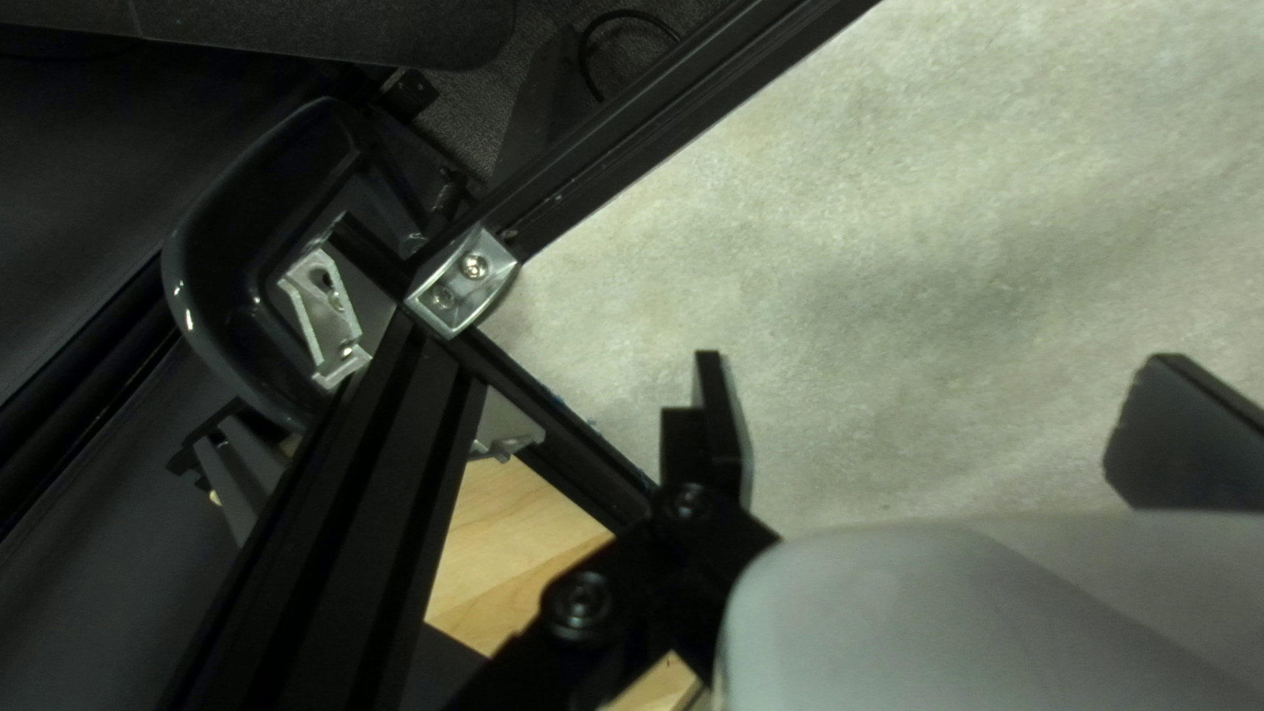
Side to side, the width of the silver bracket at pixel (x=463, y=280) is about 2.3 centimeters.
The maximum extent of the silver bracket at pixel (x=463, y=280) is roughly 3.4 centimeters.
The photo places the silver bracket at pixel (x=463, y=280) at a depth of 22.6 centimeters.
